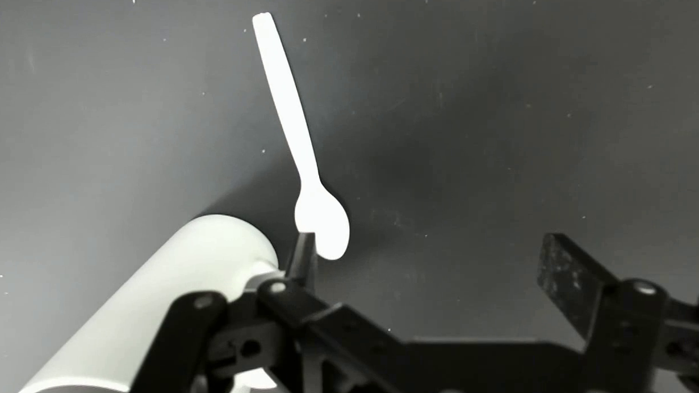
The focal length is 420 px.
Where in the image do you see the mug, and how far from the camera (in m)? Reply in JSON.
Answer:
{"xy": [180, 271], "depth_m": 0.197}

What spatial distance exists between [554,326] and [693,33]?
0.19 m

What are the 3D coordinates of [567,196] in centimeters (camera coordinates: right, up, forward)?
(12.5, 0.0, 23.7)

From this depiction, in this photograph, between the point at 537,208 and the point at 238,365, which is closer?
the point at 238,365

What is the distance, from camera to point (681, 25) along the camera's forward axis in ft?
0.64

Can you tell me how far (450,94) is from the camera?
0.22m

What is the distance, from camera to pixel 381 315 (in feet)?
0.94

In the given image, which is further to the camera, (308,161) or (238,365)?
(308,161)

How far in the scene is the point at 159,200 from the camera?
25.8 cm

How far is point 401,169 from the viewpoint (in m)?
0.24

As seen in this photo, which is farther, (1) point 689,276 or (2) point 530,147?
(1) point 689,276

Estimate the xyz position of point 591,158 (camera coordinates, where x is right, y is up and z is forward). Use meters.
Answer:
(0.132, 0.021, 0.226)

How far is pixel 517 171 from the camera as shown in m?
0.23

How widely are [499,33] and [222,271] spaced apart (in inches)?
7.03

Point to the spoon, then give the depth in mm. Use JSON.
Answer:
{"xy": [291, 119], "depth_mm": 228}

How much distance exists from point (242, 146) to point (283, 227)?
0.06m

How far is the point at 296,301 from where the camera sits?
0.11 metres

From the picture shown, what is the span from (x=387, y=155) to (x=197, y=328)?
0.516 feet

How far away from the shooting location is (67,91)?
231 millimetres
